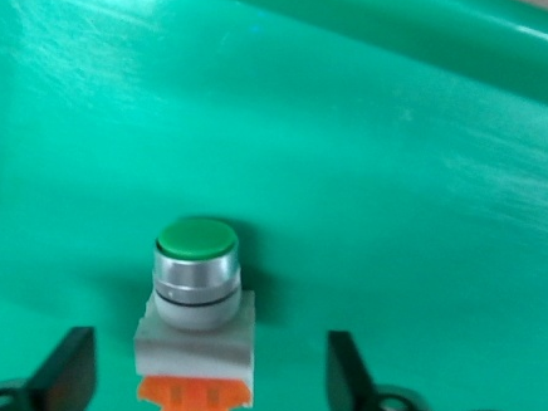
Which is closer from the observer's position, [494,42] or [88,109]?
[494,42]

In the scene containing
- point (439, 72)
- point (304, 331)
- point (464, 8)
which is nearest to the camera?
point (464, 8)

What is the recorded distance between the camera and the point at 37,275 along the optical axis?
0.572 ft

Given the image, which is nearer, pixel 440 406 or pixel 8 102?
pixel 8 102

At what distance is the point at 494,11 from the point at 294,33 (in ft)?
0.173

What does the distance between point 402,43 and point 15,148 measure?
0.412 ft

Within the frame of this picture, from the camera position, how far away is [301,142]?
15.6 centimetres

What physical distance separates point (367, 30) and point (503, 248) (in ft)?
0.293

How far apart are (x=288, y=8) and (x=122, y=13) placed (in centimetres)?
4.9

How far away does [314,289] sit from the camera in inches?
6.99

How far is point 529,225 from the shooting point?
0.168 m

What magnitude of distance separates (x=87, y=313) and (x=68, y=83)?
0.086 meters

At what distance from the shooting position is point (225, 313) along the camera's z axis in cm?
15.4

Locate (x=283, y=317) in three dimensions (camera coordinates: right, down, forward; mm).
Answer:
(3, 41, 182)

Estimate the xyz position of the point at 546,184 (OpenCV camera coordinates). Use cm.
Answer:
(8.8, -0.7, 16.2)

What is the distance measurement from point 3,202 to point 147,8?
84 mm

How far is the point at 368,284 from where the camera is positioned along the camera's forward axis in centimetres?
17.6

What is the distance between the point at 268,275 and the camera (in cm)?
17.5

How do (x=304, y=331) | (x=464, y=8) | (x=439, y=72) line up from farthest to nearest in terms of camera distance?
(x=304, y=331), (x=439, y=72), (x=464, y=8)

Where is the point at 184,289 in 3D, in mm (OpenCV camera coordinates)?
(-27, 25, 146)

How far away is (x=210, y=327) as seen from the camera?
0.153 meters

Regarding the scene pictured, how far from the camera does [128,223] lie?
166 mm
